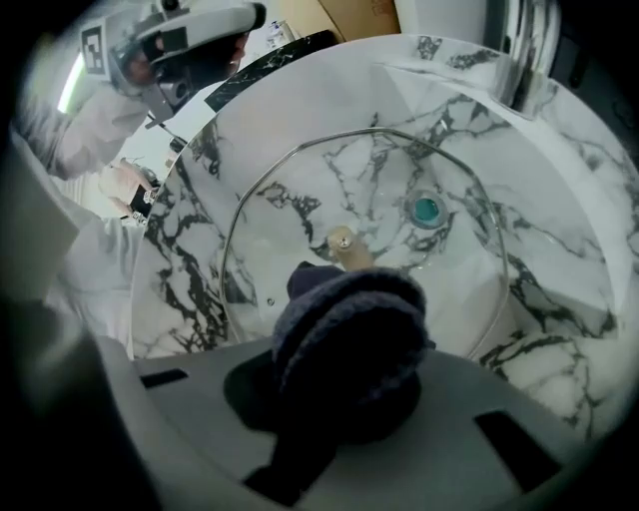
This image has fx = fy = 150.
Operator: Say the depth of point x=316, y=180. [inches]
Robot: 9.9 in.
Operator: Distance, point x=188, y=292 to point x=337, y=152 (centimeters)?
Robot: Best guess: 32.2 cm.
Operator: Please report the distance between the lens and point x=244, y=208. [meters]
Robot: I'd say 0.289 m.
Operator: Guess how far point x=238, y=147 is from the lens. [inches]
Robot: That's 7.8 in.
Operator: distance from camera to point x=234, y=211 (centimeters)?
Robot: 25.1 cm.
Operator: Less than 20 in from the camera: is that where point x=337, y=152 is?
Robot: yes
